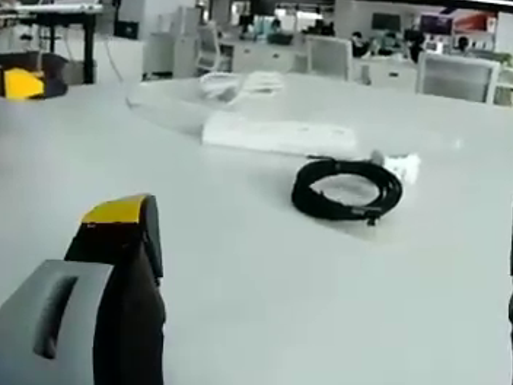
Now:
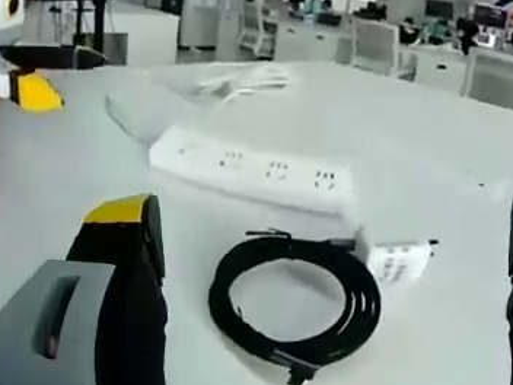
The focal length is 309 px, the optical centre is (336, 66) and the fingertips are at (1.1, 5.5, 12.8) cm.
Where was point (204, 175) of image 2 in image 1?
[249, 142]
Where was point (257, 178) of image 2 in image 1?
[290, 137]
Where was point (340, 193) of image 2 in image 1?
[348, 144]
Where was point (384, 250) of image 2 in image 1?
[392, 158]
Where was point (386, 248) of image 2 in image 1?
[393, 157]
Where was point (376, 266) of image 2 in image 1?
[390, 167]
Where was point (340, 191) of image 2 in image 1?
[348, 143]
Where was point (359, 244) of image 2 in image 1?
[375, 160]
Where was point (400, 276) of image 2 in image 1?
[403, 178]
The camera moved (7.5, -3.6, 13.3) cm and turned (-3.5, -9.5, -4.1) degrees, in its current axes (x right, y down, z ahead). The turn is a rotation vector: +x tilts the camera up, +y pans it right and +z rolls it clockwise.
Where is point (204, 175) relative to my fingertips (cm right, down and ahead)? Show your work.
Same point in image 1: (249, 142)
Lens distortion: too large to triangulate
Depth ≈ 26.7 cm
Right of the camera ≈ -12.7 cm
Down from the camera ≈ 10.6 cm
From the fingertips = (right, down, depth) - fingertips = (-12.7, 10.6, 26.7) - (1.1, 5.5, 12.8) = (-13.8, 5.1, 13.9) cm
Between the fingers? no
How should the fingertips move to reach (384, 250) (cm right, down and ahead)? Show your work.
Same point in image 1: (392, 158)
Lens distortion: too large to triangulate
Depth ≈ 17.7 cm
Right of the camera ≈ 3.2 cm
Down from the camera ≈ 12.1 cm
From the fingertips = (right, down, depth) - fingertips = (3.2, 12.1, 17.7) - (1.1, 5.5, 12.8) = (2.1, 6.6, 4.9) cm
Between the fingers? no
